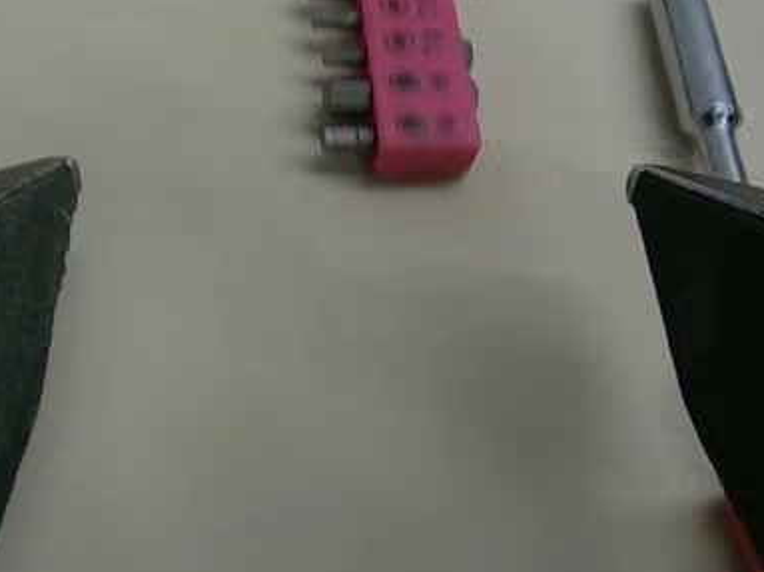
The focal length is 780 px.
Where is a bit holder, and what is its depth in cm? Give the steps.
Pixel: (391, 46)
Edge pixels: (322, 60), (468, 41)
Apparent size = sqrt((468 - 322)**2 + (60 - 41)**2) = 147 px
Physical size ~ 2.2 cm
Distance from the camera = focal length * physical size / apparent size = 780 * 2.2 / 147 = 11.7 cm
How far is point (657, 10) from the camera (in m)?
0.13
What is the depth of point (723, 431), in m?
0.08
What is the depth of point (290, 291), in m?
0.10
